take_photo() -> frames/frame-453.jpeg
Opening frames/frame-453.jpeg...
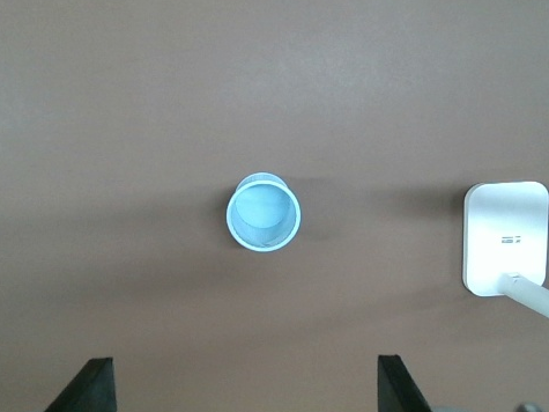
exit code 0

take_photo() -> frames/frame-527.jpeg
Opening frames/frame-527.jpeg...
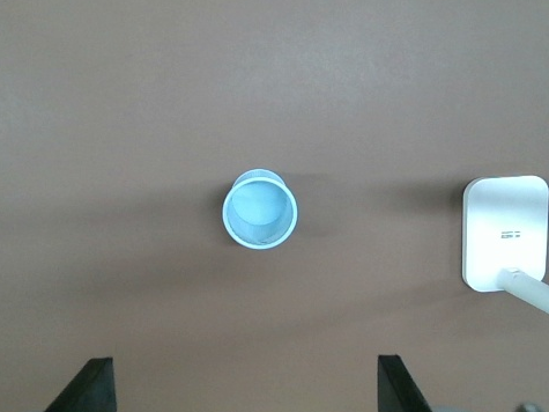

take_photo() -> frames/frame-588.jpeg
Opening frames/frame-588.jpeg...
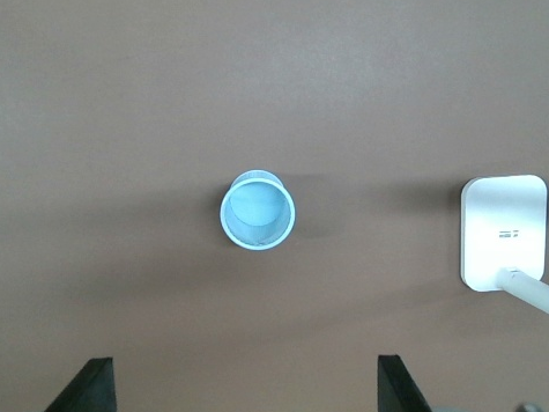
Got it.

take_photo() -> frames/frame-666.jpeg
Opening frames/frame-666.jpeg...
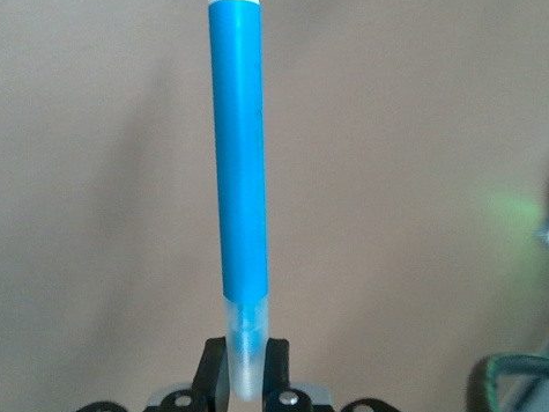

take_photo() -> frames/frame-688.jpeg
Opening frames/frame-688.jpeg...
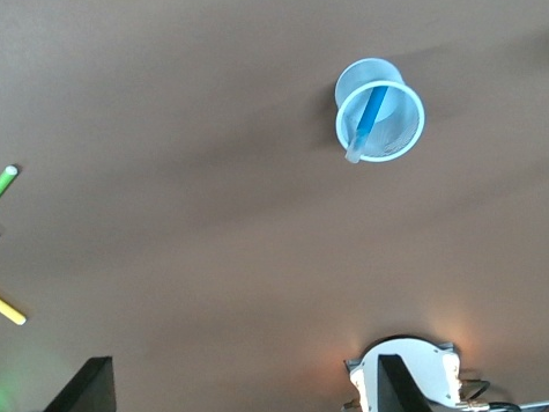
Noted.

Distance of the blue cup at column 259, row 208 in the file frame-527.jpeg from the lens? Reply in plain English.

It's 62.9 centimetres away.

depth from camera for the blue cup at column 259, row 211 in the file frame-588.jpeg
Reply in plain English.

About 63.0 centimetres from the camera.

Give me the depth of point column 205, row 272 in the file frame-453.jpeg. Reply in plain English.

Maybe 65.7 centimetres.

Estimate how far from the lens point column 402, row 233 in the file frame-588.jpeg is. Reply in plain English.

About 65.2 centimetres from the camera.

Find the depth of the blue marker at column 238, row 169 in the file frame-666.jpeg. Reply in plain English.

The blue marker at column 238, row 169 in the file frame-666.jpeg sits about 12.7 centimetres away.

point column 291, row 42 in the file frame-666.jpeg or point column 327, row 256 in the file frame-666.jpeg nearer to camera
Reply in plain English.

point column 291, row 42 in the file frame-666.jpeg

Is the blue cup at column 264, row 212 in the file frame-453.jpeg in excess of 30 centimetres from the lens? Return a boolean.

true

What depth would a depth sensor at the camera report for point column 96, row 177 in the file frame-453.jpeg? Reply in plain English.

About 63.0 centimetres from the camera.

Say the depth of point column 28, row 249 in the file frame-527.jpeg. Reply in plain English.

Close to 63.9 centimetres.

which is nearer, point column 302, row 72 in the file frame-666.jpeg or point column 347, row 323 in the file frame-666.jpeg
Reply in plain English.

Point column 302, row 72 in the file frame-666.jpeg is closer to the camera.

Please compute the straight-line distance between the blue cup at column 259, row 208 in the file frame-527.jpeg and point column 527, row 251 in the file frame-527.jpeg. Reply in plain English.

My estimate is 39.1 centimetres.

